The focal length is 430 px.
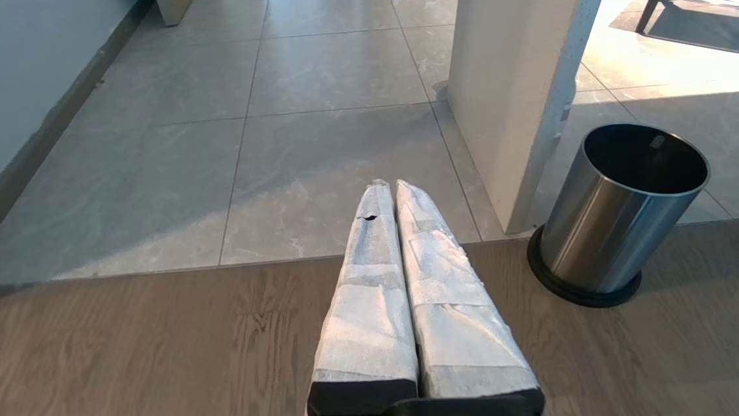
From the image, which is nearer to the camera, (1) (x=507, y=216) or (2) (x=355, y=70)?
(1) (x=507, y=216)

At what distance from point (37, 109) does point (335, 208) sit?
0.985 meters

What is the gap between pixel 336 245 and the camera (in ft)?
3.272

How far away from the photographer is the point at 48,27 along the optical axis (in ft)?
4.412

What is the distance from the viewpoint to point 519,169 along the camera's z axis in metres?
0.893

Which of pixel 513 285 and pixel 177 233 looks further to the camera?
pixel 177 233

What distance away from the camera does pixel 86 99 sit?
1493 mm

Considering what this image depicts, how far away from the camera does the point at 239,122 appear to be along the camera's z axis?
4.512 feet

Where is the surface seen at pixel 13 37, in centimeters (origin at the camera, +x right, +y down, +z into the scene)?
(-102.0, -48.7, 118.3)

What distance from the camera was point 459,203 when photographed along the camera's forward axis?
3.581ft

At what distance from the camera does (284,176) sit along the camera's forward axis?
1.177 metres

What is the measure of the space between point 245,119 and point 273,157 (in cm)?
23.8

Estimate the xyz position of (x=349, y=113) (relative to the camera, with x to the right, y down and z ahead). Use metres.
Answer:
(-0.070, -0.309, 1.402)

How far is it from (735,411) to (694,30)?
1.669 m

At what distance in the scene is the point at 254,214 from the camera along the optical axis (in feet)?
3.520

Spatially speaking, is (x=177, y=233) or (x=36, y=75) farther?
(x=36, y=75)

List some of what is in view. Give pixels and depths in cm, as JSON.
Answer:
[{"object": "wood-plank floor", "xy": [131, 356], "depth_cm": 80.3}]

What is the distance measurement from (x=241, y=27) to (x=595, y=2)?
1.641m
